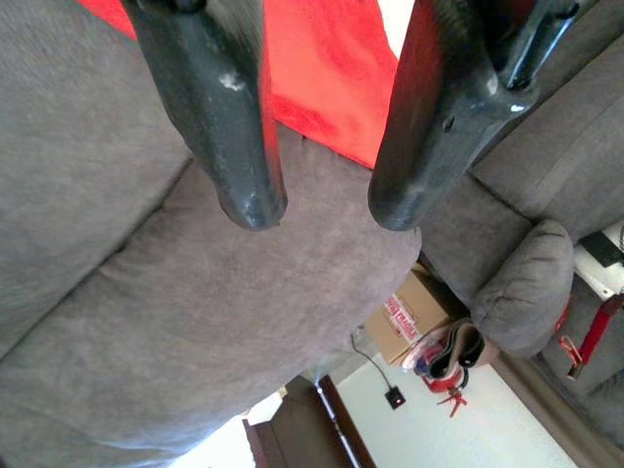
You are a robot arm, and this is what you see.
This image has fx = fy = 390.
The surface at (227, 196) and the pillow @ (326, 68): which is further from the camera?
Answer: Looks like the pillow @ (326, 68).
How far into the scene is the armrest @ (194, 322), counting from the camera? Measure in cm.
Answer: Approximately 37.4 cm.
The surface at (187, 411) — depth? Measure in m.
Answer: Roughly 0.438 m.
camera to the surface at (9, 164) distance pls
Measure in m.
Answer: 0.287 m, roughly.
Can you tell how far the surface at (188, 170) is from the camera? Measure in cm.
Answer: Approximately 36.6 cm.
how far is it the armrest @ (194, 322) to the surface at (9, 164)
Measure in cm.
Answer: approx 19.9 cm
